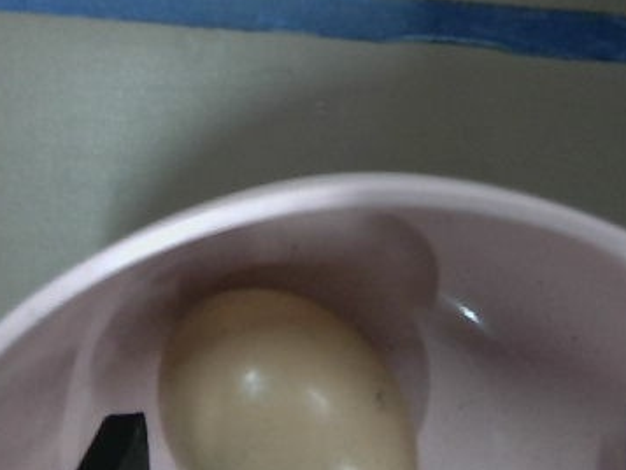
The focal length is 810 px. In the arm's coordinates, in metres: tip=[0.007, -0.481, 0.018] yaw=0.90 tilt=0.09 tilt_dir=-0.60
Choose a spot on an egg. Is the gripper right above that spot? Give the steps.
Egg: pixel (286, 420)
Spot straight below the gripper: (383, 434)
Offset right in the image ≈ -0.018 m
Offset up in the image ≈ 0.008 m
Image right, in the arm's axes = (cos(yaw), sin(yaw)) = (cos(0.90), sin(0.90)) = (0.622, 0.783)
Image up, in the arm's axes = (-sin(yaw), cos(yaw)) = (-0.783, 0.622)
Move = offset right · image right + offset up · image up = -0.018 · (0.622, 0.783) + 0.008 · (-0.783, 0.622) = (-0.017, -0.009) m
New position = tip + move = (0.007, -0.481) + (-0.017, -0.009) = (-0.010, -0.490) m
Distance to move = √((-0.017)² + (-0.009)²) = 0.019 m
Lined up (within 0.02 m)? 0.019 < 0.02, so yes
